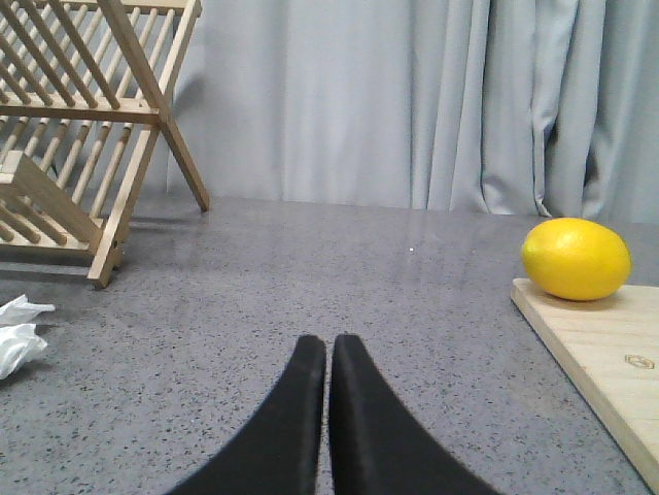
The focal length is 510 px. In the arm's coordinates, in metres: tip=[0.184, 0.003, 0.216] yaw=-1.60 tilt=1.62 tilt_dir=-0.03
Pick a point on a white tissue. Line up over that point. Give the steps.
White tissue: pixel (22, 345)
Spot straight below the gripper: below the image
Gap right in the image ≈ -0.168 m
Gap up in the image ≈ 0.158 m
Image right, in the arm's axes = (cos(yaw), sin(yaw)) = (cos(-1.60), sin(-1.60)) = (-0.029, -1.000)
Image up, in the arm's axes = (-sin(yaw), cos(yaw)) = (1.000, -0.029)
Move = gap right × image right + gap up × image up = -0.168 × (-0.029, -1.000) + 0.158 × (1.000, -0.029) = (0.163, 0.163) m
Goal = tip + move = (0.184, 0.003) + (0.163, 0.163) = (0.347, 0.166) m
Length of the move = √(0.163² + 0.163²) = 0.231 m
Lined up before the move (within 0.02 m)? 0.231 ≥ 0.02, so no
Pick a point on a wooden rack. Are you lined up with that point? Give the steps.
Wooden rack: pixel (90, 67)
Spot straight below the gripper: below the image
Gap right in the image ≈ -0.201 m
Gap up in the image ≈ 0.359 m
Image right, in the arm's axes = (cos(yaw), sin(yaw)) = (cos(-1.60), sin(-1.60)) = (-0.029, -1.000)
Image up, in the arm's axes = (-sin(yaw), cos(yaw)) = (1.000, -0.029)
Move = gap right × image right + gap up × image up = -0.201 × (-0.029, -1.000) + 0.359 × (1.000, -0.029) = (0.365, 0.191) m
Goal = tip + move = (0.184, 0.003) + (0.365, 0.191) = (0.549, 0.194) m
Length of the move = √(0.365² + 0.191²) = 0.412 m
Lined up (within 0.02 m)? 0.412 ≥ 0.02, so no
